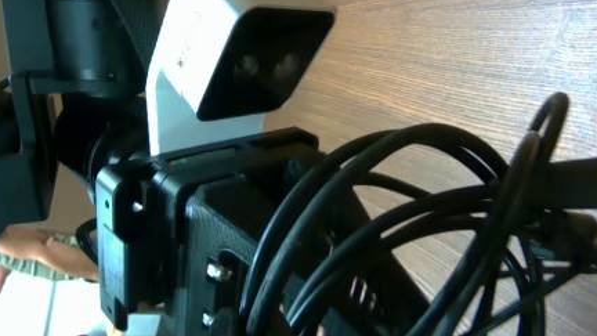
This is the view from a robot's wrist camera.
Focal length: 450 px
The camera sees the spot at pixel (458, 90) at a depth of 38.0 cm.
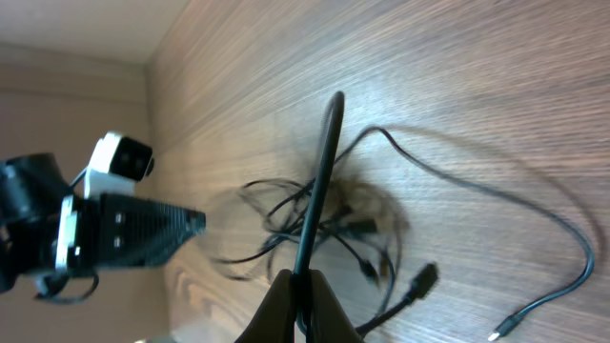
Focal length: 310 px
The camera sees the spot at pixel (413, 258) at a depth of 27.2 cm.
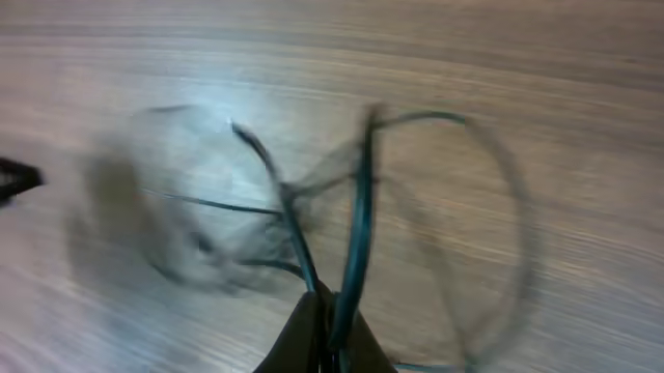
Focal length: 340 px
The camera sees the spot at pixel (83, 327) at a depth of 34.1 cm.
